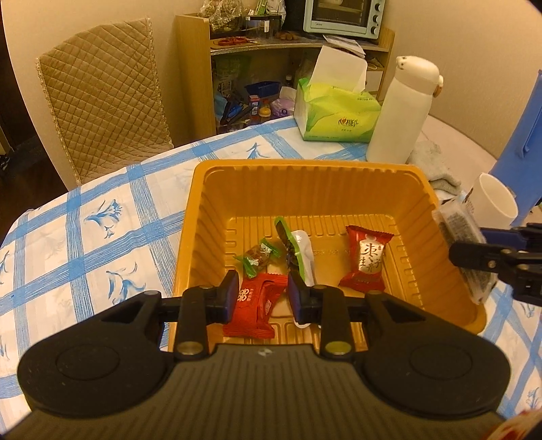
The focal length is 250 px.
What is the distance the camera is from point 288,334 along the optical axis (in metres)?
0.213

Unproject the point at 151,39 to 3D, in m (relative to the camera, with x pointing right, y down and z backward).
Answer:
(-0.388, -0.603, -0.651)

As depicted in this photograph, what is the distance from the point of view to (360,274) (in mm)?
228

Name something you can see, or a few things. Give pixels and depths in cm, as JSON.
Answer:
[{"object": "white pouch", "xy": [301, 250], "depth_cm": 25.3}, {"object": "quilted chair", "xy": [102, 91], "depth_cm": 67.3}, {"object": "red-and-white packet", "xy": [366, 261], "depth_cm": 23.0}, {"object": "orange tray", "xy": [305, 164], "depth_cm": 26.6}, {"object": "green candy", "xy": [257, 259], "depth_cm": 24.7}, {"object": "red snack packet", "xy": [254, 305], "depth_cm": 20.3}]

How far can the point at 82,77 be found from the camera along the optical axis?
0.593 meters

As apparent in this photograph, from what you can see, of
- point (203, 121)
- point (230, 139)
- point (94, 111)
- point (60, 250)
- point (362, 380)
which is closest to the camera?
point (362, 380)

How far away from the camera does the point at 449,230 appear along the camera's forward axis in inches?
5.96

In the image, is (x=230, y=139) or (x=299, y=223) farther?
(x=230, y=139)

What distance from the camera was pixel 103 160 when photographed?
2.715 feet

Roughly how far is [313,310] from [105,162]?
3.339 feet

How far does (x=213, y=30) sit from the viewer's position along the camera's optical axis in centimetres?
72.7

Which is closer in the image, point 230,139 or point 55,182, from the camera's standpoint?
point 230,139

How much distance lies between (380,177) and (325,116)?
5.91 inches

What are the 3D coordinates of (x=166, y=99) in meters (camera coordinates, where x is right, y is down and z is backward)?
(-0.456, -0.532, -1.023)

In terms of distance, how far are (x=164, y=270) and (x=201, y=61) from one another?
0.722 metres

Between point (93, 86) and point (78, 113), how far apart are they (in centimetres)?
11.0

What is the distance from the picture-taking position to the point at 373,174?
273 millimetres

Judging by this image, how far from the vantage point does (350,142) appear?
1.357ft
